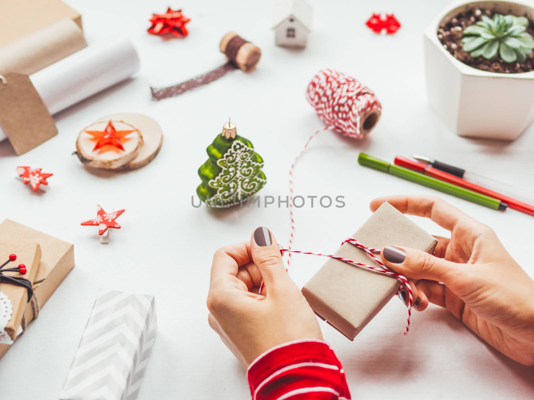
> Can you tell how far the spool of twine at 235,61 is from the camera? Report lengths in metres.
Around 0.808 m.
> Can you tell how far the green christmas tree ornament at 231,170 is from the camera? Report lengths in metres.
Around 0.676 m.
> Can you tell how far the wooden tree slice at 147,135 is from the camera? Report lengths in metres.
Around 0.746 m.
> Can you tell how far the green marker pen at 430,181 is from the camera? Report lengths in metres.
Around 0.724 m.
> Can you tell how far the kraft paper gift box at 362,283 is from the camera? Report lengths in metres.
Around 0.591 m.
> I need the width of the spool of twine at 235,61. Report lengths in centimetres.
It's about 3.8 cm across.
